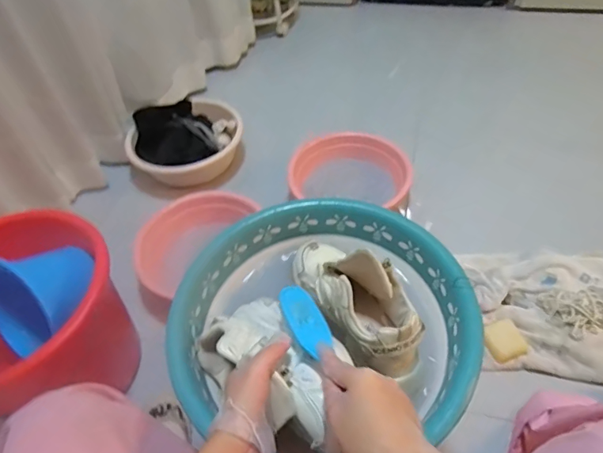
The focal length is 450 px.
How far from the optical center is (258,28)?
1.713m

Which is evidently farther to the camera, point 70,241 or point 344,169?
point 344,169

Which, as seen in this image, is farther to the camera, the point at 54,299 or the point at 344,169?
the point at 344,169

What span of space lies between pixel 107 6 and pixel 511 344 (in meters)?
1.231

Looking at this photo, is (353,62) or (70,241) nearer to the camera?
(70,241)

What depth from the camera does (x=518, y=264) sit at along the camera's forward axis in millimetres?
967

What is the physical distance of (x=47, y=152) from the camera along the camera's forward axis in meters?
1.130

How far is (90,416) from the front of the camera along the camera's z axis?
1.360 feet

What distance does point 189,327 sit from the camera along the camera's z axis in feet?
1.833

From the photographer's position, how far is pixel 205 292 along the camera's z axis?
0.600 meters

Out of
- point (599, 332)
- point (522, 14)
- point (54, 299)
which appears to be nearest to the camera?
point (54, 299)

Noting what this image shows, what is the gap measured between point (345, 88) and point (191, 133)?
98.2 centimetres

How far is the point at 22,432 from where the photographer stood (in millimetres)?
393

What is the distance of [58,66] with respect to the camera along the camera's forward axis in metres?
1.076

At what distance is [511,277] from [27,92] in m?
1.168

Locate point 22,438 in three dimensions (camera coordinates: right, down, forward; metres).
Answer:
(-0.244, 0.185, 0.391)

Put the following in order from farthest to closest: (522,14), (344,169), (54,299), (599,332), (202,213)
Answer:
(522,14) → (344,169) → (202,213) → (599,332) → (54,299)

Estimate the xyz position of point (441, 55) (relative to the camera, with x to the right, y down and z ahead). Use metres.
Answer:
(0.615, -0.751, 1.966)

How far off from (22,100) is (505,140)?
5.940ft

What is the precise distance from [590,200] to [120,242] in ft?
5.864

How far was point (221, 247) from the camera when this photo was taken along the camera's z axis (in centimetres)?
61.9

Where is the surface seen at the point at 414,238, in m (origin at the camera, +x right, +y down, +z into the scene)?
(0.156, 0.017, 0.618)

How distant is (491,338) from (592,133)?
1397mm
